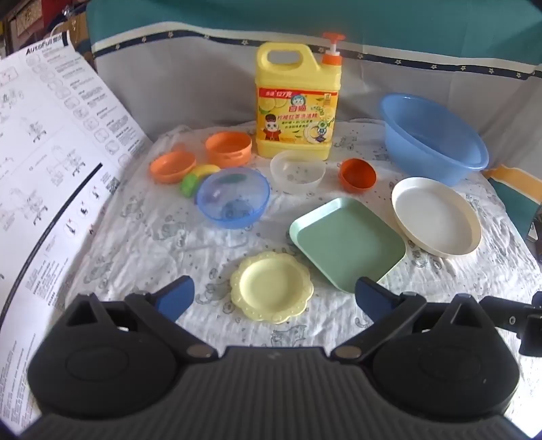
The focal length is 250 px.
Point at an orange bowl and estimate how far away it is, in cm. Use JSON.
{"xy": [356, 173], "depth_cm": 42.8}
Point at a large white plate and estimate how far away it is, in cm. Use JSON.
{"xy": [433, 216], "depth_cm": 38.6}
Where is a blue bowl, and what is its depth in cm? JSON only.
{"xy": [439, 143], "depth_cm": 53.1}
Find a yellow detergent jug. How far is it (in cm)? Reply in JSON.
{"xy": [296, 95], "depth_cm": 39.5}
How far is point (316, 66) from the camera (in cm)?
36.4
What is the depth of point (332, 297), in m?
0.289
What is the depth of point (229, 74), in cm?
51.9
